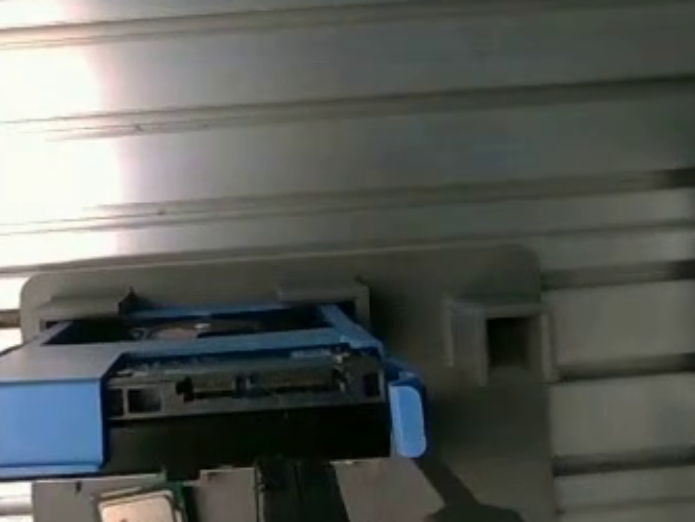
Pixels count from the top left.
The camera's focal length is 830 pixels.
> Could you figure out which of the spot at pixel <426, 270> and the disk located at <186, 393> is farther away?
The spot at pixel <426, 270>.
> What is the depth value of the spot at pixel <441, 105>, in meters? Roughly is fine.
~0.36 meters.
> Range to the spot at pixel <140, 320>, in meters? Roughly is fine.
~0.31 meters.
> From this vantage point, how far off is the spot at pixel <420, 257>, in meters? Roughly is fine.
~0.36 meters.
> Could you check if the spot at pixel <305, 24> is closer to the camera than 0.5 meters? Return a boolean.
True
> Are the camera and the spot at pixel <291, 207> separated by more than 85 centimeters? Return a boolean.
False
